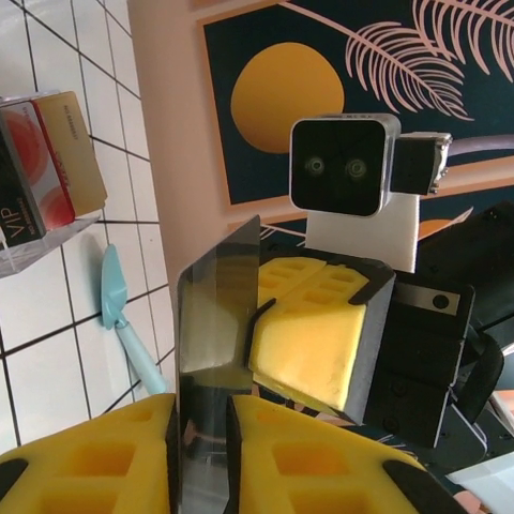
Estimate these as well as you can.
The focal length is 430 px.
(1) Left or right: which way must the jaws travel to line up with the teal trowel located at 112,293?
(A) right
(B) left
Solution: (B) left
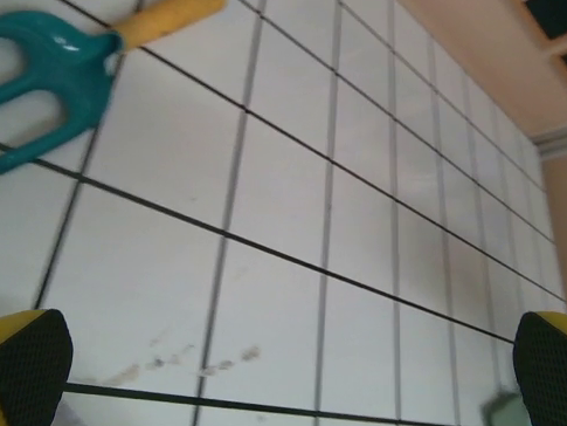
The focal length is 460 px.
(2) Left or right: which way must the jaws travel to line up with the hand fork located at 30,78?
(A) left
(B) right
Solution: (A) left
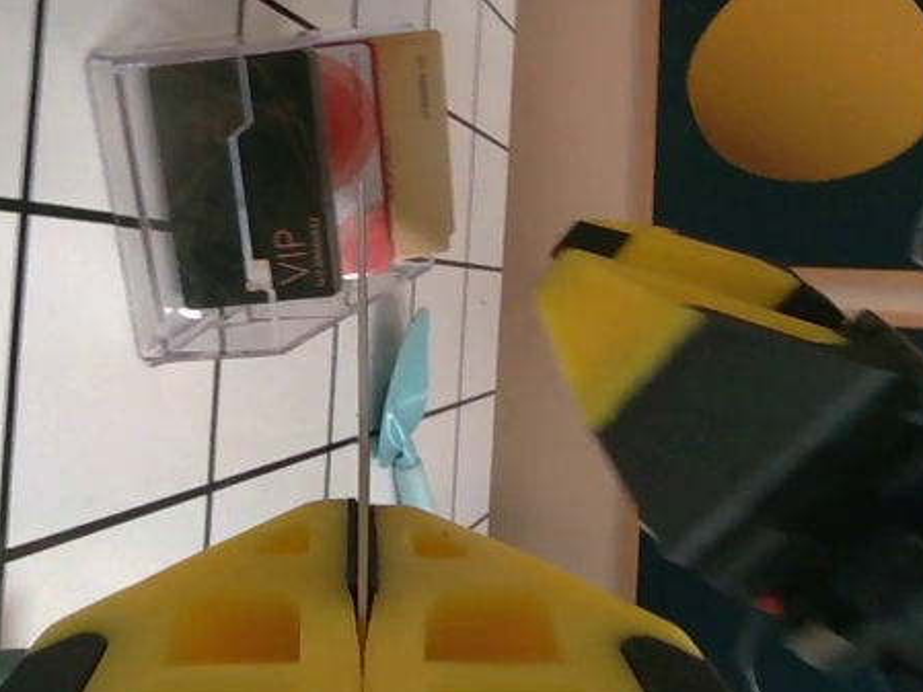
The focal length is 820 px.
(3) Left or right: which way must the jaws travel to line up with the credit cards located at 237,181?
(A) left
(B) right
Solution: (A) left
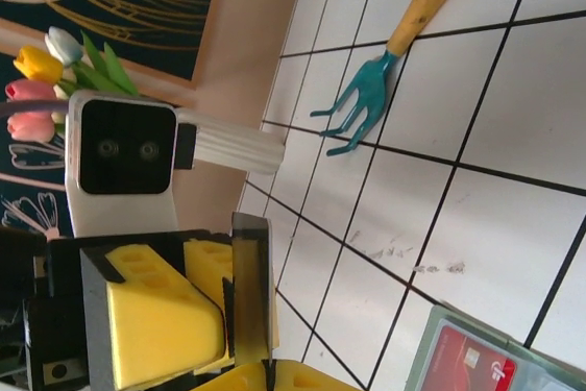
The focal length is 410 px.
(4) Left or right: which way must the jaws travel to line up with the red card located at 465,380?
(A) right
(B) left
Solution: (A) right
